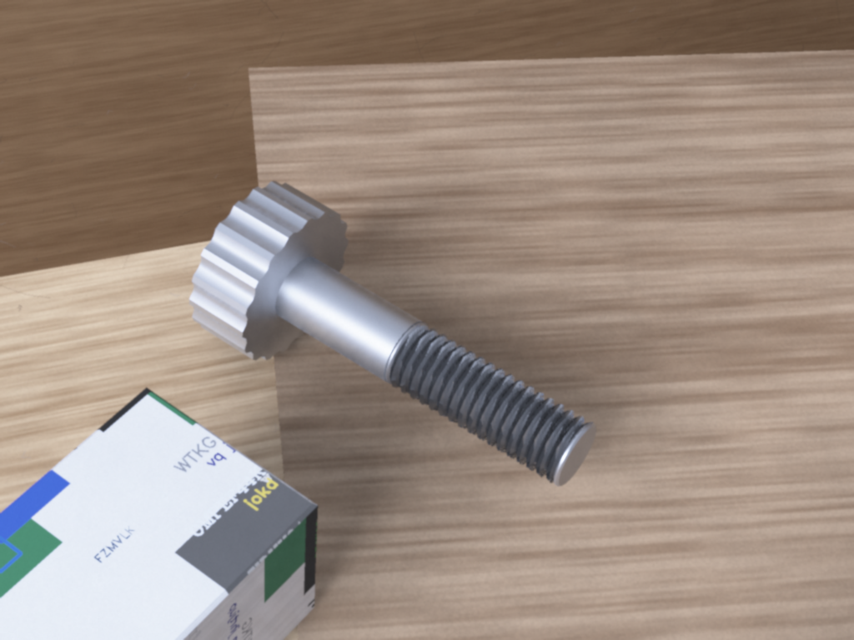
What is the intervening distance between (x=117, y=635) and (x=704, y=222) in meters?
0.200

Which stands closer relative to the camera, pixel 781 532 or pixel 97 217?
pixel 781 532

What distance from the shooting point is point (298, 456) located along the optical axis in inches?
15.06

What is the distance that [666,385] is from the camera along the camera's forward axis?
1.323ft

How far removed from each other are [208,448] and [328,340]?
0.179 feet

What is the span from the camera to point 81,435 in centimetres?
38.3

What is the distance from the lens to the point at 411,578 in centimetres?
36.4

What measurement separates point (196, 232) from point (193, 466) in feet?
1.978

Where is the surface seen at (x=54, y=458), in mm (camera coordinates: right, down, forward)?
(-82, 31, 378)

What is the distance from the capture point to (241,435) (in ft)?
1.266

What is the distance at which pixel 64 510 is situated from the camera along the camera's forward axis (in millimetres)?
323

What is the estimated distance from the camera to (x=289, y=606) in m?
0.344

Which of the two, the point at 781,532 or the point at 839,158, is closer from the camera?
the point at 781,532

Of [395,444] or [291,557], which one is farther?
[395,444]

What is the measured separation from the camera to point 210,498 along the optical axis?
0.327 meters

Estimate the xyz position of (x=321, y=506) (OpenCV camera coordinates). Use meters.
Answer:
(-0.023, 0.041, 0.374)
